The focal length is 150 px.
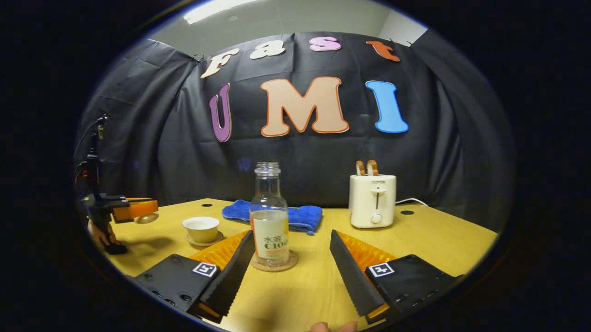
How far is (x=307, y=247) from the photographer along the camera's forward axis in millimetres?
283

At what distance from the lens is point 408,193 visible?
1.666ft

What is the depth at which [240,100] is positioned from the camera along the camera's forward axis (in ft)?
2.17

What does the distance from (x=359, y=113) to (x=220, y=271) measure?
671 mm

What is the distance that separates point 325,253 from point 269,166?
0.744 feet

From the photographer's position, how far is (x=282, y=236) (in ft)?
0.68

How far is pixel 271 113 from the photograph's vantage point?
0.62m

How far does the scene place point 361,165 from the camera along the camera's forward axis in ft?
1.44

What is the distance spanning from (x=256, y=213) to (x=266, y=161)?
0.47m

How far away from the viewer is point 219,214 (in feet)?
1.66

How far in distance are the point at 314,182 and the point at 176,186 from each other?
77.7cm

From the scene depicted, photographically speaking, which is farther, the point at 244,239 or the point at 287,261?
the point at 287,261

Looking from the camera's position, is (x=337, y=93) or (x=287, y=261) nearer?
(x=287, y=261)

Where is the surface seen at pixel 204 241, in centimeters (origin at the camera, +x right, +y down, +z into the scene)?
(-20.4, 18.9, 24.5)

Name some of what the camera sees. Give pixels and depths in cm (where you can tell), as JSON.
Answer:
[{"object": "lid", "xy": [147, 217]}, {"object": "teacup", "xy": [201, 228]}, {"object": "white toaster", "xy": [373, 201], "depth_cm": 34.3}, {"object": "bottle", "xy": [270, 217], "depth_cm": 20.2}]

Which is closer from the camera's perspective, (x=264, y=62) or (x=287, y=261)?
(x=287, y=261)

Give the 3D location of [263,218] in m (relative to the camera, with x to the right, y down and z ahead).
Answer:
(-0.046, 0.086, 0.200)

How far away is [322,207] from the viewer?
618mm
